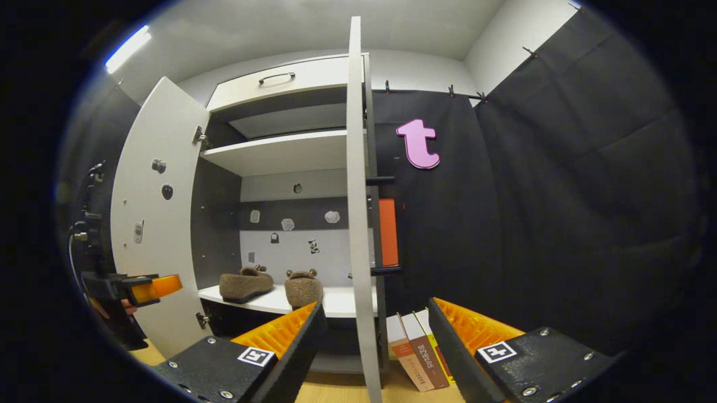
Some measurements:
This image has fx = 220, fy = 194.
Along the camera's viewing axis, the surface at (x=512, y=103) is 64.0 centimetres out.
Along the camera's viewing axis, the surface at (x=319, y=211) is 73.3 centimetres out.
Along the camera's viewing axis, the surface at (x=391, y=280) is 78.3 centimetres out.
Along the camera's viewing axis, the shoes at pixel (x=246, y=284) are 46.3 centimetres out.
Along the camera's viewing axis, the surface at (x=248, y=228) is 72.7 centimetres out.
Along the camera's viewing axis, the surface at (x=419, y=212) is 81.5 centimetres out.
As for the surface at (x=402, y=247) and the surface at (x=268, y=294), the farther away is the surface at (x=402, y=247).
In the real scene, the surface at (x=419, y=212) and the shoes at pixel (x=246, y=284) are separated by 66.7 centimetres, point to point.
